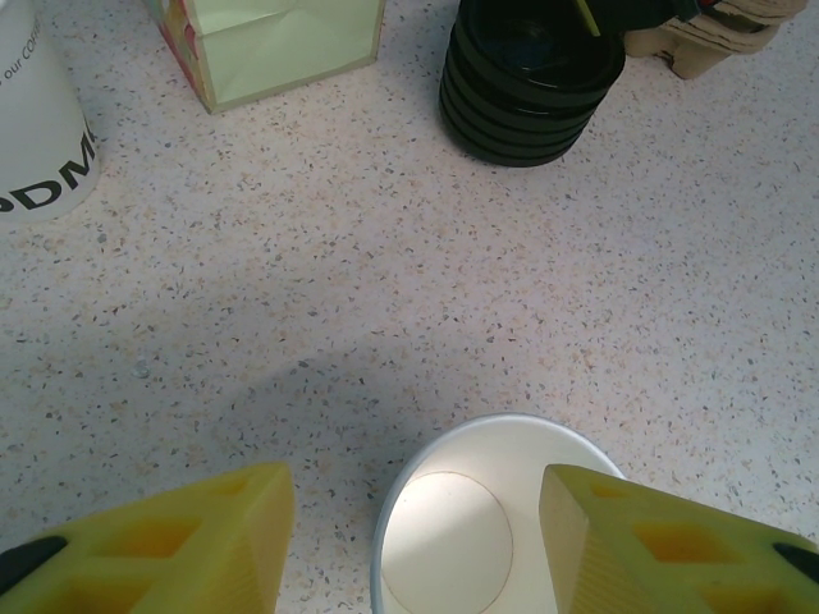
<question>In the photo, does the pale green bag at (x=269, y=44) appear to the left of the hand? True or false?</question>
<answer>True</answer>
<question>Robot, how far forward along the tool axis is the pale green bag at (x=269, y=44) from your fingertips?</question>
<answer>Roughly 22.4 cm</answer>
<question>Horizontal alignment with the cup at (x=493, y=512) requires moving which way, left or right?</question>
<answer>Right</answer>
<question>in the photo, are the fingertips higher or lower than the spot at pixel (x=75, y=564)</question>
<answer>Higher</answer>
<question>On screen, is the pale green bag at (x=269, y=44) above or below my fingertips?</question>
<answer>Above</answer>
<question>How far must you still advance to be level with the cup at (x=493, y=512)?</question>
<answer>Roughly 9.6 cm</answer>
